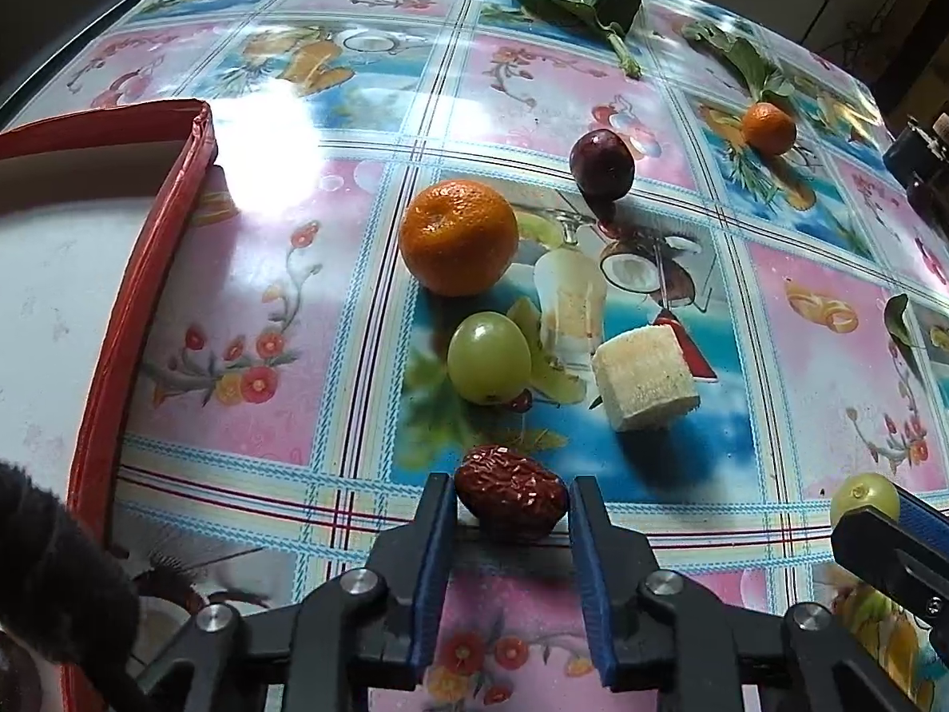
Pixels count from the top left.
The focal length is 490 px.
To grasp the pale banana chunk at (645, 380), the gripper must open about 2.8 cm.
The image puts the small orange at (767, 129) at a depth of 25.2 cm.
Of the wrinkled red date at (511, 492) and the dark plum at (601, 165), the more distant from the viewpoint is the dark plum.
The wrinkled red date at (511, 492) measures 2.7 cm across.
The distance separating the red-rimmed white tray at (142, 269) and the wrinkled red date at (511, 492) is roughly 11.9 cm.
